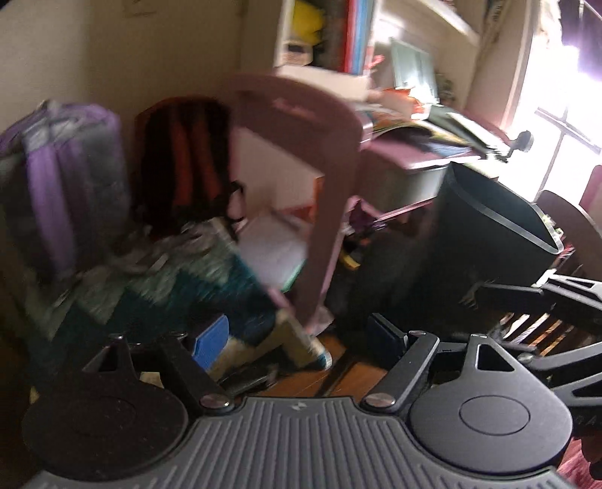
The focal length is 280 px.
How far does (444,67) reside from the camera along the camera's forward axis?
3.394ft

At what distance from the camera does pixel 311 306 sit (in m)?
0.626

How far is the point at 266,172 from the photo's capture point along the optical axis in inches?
35.53

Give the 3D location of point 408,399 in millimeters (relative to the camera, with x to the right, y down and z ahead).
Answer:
(28, 39, 61)

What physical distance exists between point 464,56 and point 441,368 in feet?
4.897

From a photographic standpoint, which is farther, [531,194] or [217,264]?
[531,194]

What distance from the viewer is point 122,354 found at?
0.243 ft

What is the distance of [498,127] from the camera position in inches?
40.03

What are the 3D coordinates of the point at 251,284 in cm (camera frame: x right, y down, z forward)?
(-10.4, 7.5, 61.4)

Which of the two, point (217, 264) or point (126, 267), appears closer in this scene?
point (126, 267)

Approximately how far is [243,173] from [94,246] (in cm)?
50.0

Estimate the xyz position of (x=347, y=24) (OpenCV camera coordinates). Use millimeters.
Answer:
(119, -543, 508)

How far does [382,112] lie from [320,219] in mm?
241

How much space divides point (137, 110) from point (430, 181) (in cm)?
66.1

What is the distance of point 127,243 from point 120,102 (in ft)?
1.135

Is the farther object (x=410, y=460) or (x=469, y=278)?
(x=469, y=278)

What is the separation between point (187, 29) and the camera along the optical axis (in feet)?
1.594

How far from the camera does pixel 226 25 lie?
1.742 ft

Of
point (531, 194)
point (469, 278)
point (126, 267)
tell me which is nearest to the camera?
point (469, 278)

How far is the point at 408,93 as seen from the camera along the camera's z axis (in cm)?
54.6

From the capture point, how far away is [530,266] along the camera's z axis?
28.5 cm

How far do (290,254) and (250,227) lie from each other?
0.170m

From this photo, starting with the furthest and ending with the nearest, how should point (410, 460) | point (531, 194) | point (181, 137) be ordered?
point (531, 194) → point (181, 137) → point (410, 460)
